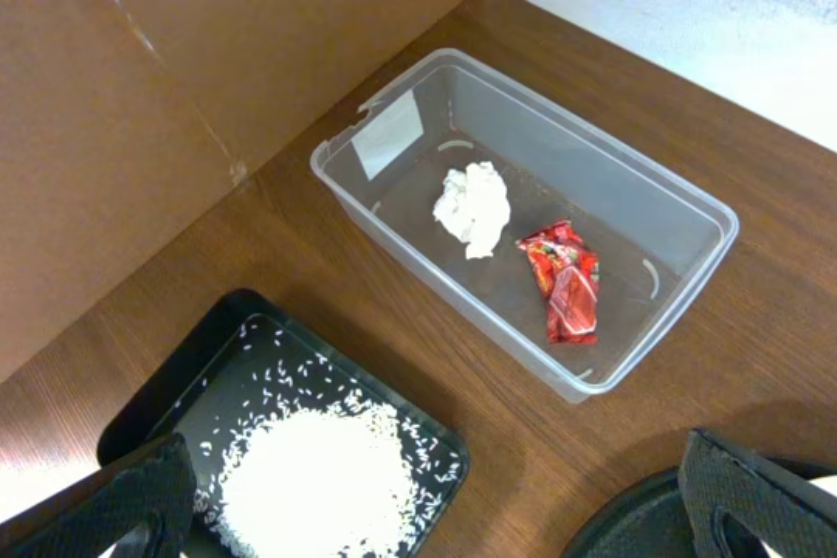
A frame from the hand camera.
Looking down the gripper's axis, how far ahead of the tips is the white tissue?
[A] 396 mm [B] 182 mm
[A]
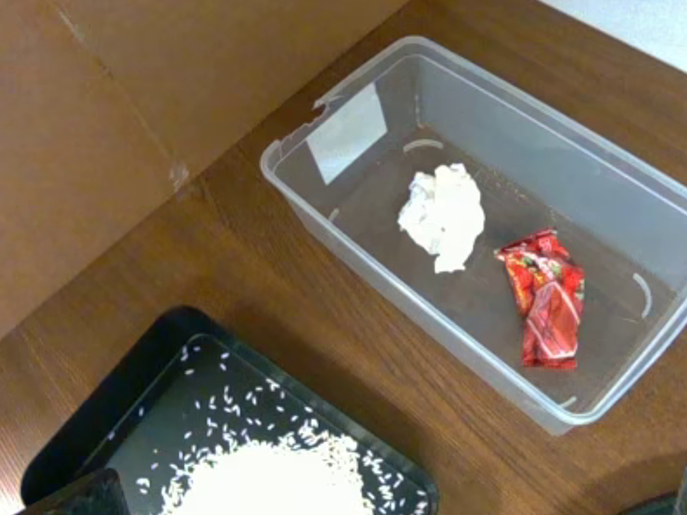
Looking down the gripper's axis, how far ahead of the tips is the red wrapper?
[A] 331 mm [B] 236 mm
[A]
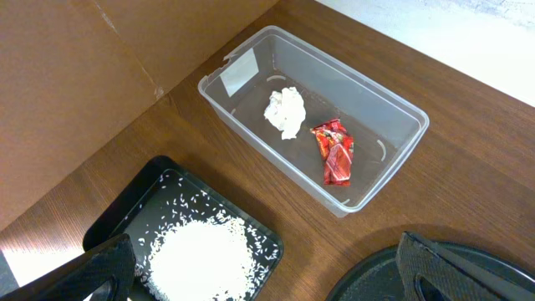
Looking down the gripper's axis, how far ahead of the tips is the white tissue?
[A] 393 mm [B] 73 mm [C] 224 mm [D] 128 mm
[A]
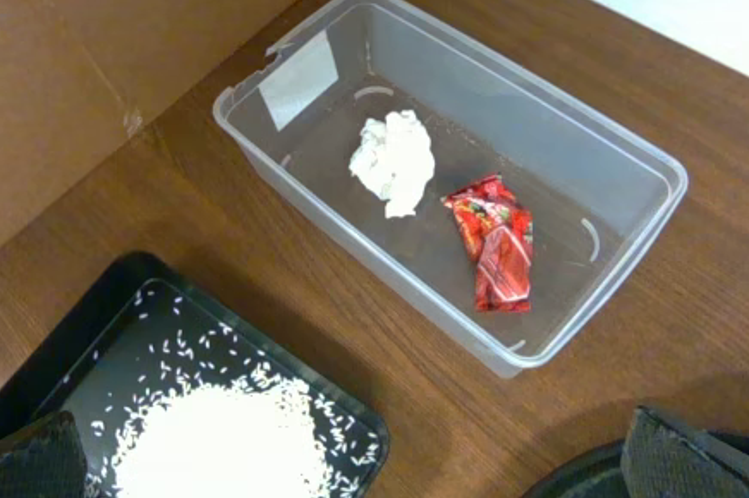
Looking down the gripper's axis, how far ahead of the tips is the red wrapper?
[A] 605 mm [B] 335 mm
[B]
